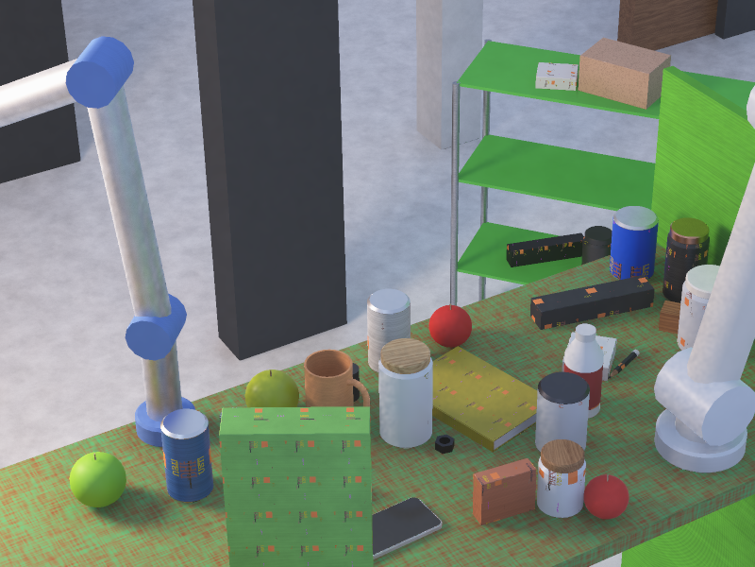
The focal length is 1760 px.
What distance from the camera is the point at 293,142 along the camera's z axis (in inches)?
159.99

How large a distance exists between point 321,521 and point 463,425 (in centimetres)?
42.8

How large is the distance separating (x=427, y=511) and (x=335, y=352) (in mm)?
303

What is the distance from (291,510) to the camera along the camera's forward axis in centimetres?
220.9

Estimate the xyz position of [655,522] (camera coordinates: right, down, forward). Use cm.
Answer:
(38.4, 33.0, 243.2)

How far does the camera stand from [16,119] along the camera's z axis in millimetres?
2394

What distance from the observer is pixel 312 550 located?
7.369 feet

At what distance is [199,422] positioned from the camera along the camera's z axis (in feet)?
7.979

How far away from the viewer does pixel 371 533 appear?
87.78 inches

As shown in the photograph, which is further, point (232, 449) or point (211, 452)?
point (211, 452)

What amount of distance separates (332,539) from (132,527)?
13.65 inches

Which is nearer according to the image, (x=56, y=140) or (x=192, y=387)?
(x=192, y=387)

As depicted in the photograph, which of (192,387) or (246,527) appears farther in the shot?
(192,387)

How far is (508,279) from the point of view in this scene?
13.562 feet

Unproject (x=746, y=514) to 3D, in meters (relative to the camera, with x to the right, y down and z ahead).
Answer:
(0.636, 0.398, 3.034)

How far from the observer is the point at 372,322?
267.6 centimetres

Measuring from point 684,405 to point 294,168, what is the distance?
1.791 metres
